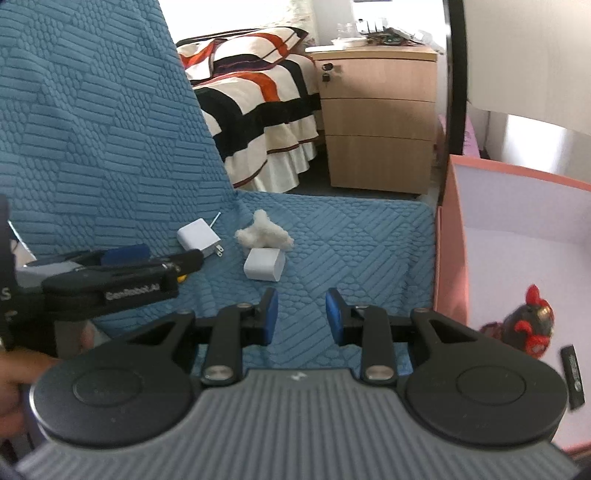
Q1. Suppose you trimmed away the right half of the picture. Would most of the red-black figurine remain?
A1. no

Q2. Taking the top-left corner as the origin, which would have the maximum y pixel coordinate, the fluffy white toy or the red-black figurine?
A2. the red-black figurine

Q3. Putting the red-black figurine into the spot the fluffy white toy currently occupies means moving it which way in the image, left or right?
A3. left

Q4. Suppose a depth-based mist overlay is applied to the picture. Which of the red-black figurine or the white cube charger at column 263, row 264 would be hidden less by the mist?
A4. the red-black figurine

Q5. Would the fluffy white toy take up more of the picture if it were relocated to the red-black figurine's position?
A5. yes

